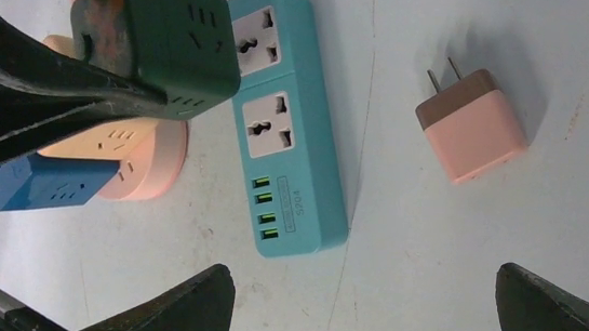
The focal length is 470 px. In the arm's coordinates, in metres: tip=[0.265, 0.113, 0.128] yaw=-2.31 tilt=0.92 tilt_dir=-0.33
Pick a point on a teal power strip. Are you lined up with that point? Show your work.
Teal power strip: pixel (282, 118)
Spot straight below the gripper: (468, 235)
Offset right in the image ≈ -0.097 m
Offset up in the image ≈ 0.067 m
Image right, in the arm's axes = (cos(yaw), sin(yaw)) = (cos(-2.31), sin(-2.31)) = (-0.674, -0.739)
Image up, in the arm's axes = (-sin(yaw), cos(yaw)) = (0.739, -0.674)
Move = offset right · image right + offset up · image up = -0.097 · (-0.674, -0.739) + 0.067 · (0.739, -0.674) = (0.115, 0.027) m
Goal = tip + move = (0.265, 0.113) + (0.115, 0.027) = (0.380, 0.140) m
Length of the move = √(0.115² + 0.027²) = 0.118 m
Lined up (within 0.02 m)? 0.118 ≥ 0.02, so no
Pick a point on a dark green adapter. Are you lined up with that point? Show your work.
Dark green adapter: pixel (152, 28)
Spot straight below the gripper: (468, 235)
Offset right in the image ≈ -0.107 m
Offset up in the image ≈ 0.097 m
Image right, in the arm's axes = (cos(yaw), sin(yaw)) = (cos(-2.31), sin(-2.31)) = (-0.674, -0.739)
Image up, in the arm's axes = (-sin(yaw), cos(yaw)) = (0.739, -0.674)
Move = offset right · image right + offset up · image up = -0.107 · (-0.674, -0.739) + 0.097 · (0.739, -0.674) = (0.144, 0.014) m
Goal = tip + move = (0.265, 0.113) + (0.144, 0.014) = (0.409, 0.127) m
Length of the move = √(0.144² + 0.014²) = 0.145 m
Lined up (within 0.02 m)? 0.145 ≥ 0.02, so no
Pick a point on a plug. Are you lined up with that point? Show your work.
Plug: pixel (473, 133)
Spot straight below the gripper: (468, 235)
Offset right in the image ≈ 0.011 m
Offset up in the image ≈ 0.052 m
Image right, in the arm's axes = (cos(yaw), sin(yaw)) = (cos(-2.31), sin(-2.31)) = (-0.674, -0.739)
Image up, in the arm's axes = (-sin(yaw), cos(yaw)) = (0.739, -0.674)
Move = offset right · image right + offset up · image up = 0.011 · (-0.674, -0.739) + 0.052 · (0.739, -0.674) = (0.031, -0.043) m
Goal = tip + move = (0.265, 0.113) + (0.031, -0.043) = (0.296, 0.070) m
Length of the move = √(0.031² + (-0.043)²) = 0.053 m
Lined up (within 0.02 m)? 0.053 ≥ 0.02, so no
